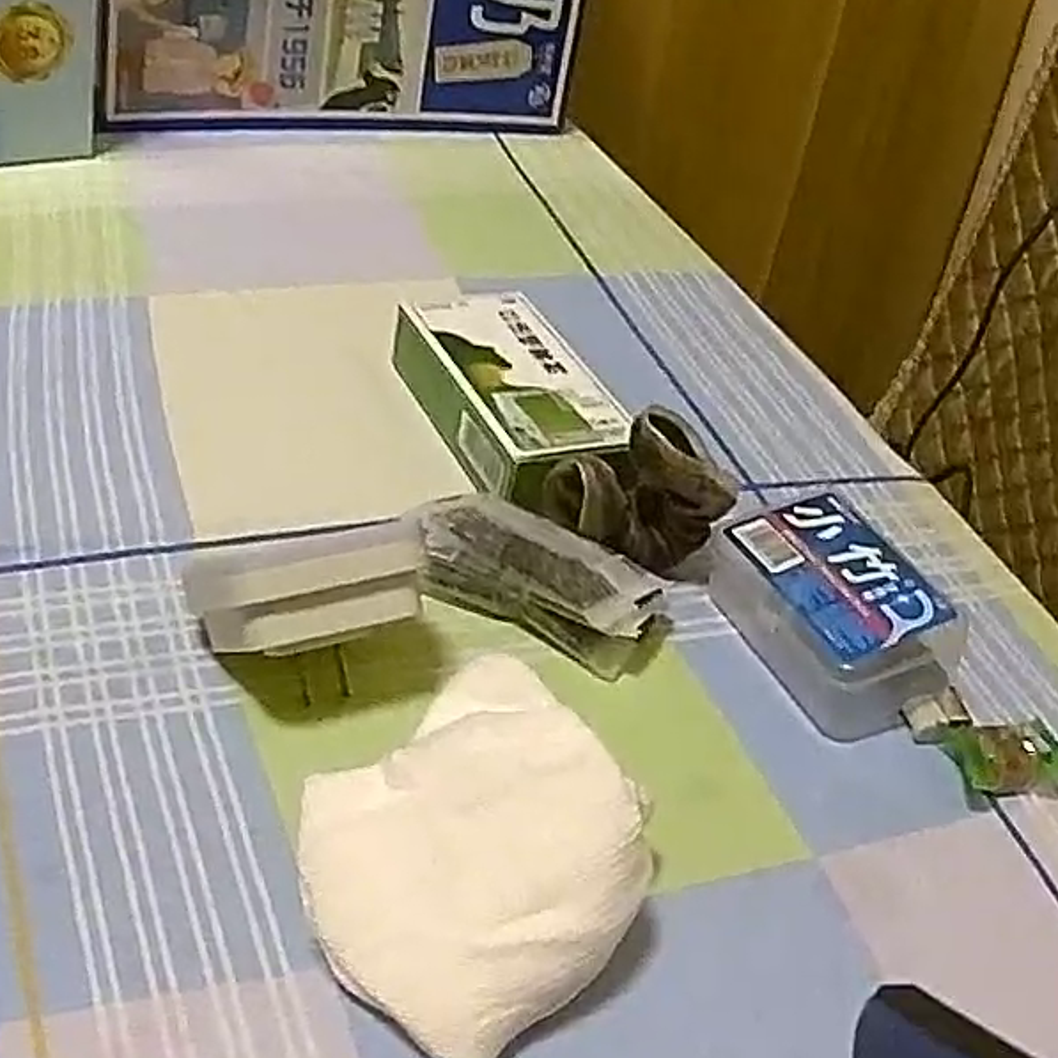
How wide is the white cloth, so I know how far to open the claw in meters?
Approximately 0.089 metres
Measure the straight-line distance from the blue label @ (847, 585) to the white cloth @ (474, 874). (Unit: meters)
Approximately 0.178 metres
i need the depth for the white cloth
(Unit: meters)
Approximately 0.321 metres
